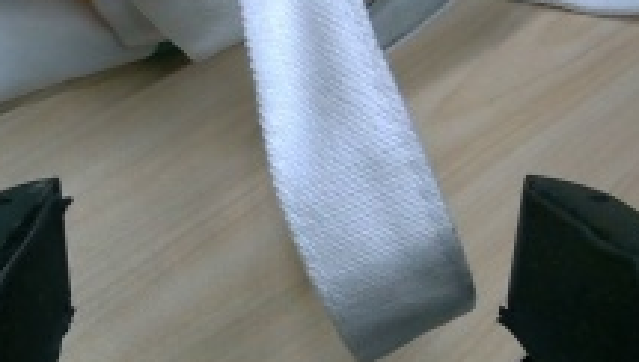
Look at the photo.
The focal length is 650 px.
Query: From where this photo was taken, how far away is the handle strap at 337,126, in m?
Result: around 0.105 meters
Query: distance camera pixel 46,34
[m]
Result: around 0.169 meters
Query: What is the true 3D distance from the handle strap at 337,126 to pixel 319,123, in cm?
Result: around 0.3 centimeters
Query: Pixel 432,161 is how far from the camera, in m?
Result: around 0.201 meters
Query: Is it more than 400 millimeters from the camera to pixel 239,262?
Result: no
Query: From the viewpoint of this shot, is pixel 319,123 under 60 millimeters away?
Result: no
